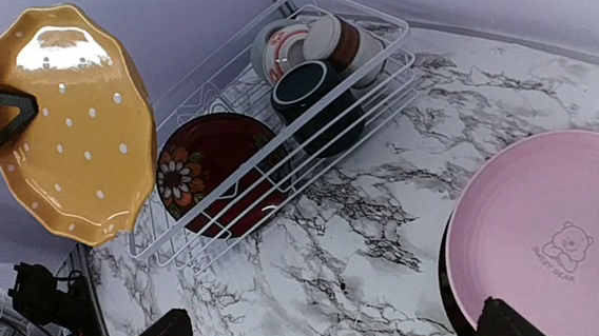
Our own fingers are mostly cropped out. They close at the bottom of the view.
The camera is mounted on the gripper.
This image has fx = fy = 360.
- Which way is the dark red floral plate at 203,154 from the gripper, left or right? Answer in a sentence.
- The side of the gripper that the dark red floral plate at 203,154 is on is the left.
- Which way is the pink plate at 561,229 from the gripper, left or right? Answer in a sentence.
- The side of the gripper that the pink plate at 561,229 is on is the right.
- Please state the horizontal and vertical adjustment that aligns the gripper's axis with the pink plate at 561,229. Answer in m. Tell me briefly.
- Move 0.19 metres right and 0.08 metres down.
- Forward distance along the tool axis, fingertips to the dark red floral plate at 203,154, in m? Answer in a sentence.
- Moving straight along its axis, the tool tip reaches the level of the dark red floral plate at 203,154 after 0.30 metres.
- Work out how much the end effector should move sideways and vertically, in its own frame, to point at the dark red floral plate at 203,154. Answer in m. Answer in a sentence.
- It's 0.15 metres left and 0.10 metres down in the gripper's frame.
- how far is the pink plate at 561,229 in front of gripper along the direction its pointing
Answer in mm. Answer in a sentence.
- The approach-axis offset between the TCP and the pink plate at 561,229 is 132 millimetres.
